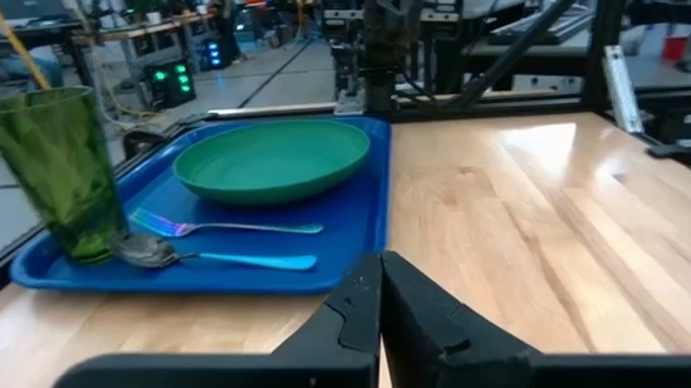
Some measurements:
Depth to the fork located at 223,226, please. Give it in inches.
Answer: 17.6
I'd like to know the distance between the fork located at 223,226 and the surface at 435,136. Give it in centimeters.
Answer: 37.5
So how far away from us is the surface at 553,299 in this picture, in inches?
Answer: 12.0
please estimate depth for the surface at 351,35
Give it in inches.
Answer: 22.3
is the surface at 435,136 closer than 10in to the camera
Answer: No
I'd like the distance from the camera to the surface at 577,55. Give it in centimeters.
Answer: 85.7
